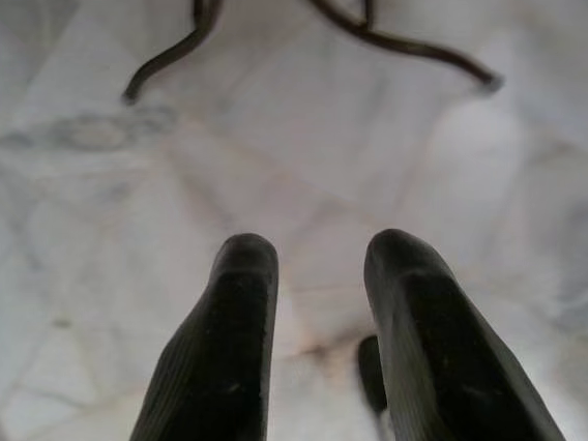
Input: Which one is more distant from the lens: the spot at (487, 280) or the spot at (283, 147)?
Output: My answer is the spot at (283, 147).
Input: Which one is more distant from the lens: the spot at (587, 36) or the spot at (199, 29)?
Output: My answer is the spot at (587, 36).
Input: Estimate the camera's range to the spot at (300, 116).
Output: Roughly 76.8 cm.
Input: I'd like the distance from the camera to the spot at (113, 31).
Output: Its depth is about 84.5 cm.
Input: Please report the distance between the lens and the spot at (110, 20).
Output: It's about 84.8 cm away.
Input: Find the distance between the spot at (587, 36) and the spot at (487, 280).
Output: Roughly 50.4 cm.
